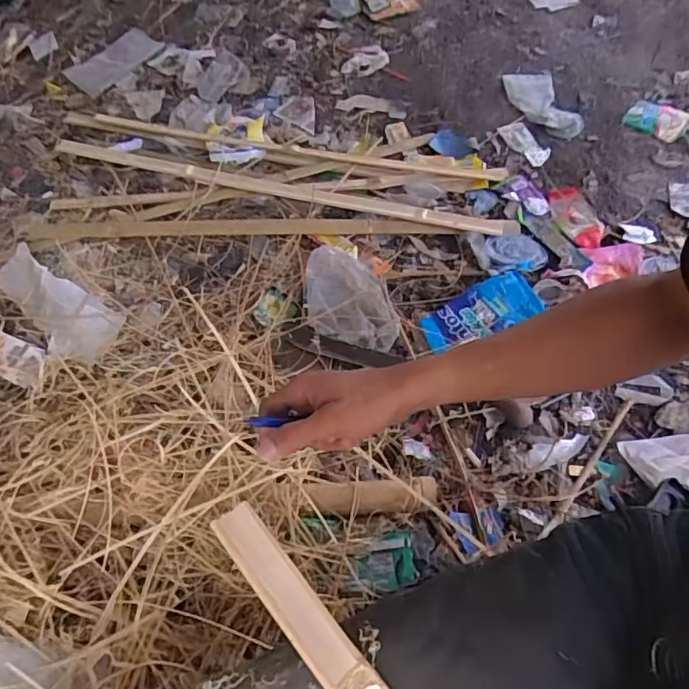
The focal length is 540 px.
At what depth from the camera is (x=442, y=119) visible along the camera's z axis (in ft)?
3.78

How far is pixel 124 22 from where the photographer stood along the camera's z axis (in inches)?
54.75

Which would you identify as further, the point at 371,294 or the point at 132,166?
the point at 132,166

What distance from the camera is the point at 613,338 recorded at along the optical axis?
444 millimetres

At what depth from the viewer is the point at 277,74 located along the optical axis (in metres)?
1.26

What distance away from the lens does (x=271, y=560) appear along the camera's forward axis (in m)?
0.41

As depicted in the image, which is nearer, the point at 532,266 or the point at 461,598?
the point at 461,598

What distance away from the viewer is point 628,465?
74.5 cm

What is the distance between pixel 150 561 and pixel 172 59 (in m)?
1.18

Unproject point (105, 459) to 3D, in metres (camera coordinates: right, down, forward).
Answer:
(-0.286, 0.138, 0.642)

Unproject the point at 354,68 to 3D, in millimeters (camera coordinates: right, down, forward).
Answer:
(24, -636, 1249)

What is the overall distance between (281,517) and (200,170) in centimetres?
71.6

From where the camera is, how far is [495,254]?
945 mm

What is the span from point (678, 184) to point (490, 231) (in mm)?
402

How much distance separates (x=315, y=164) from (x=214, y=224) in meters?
0.25

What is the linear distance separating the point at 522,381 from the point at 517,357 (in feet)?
0.08

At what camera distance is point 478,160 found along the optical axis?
109.3 centimetres

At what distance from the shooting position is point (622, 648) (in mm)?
366

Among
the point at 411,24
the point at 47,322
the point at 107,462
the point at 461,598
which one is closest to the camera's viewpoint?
the point at 461,598

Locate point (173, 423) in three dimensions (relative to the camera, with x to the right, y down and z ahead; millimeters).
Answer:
(-221, 103, 697)

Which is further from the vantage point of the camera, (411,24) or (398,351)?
(411,24)

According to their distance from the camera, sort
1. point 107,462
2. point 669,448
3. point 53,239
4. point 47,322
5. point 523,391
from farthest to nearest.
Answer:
1. point 53,239
2. point 47,322
3. point 669,448
4. point 107,462
5. point 523,391

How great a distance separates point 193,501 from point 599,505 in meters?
0.54
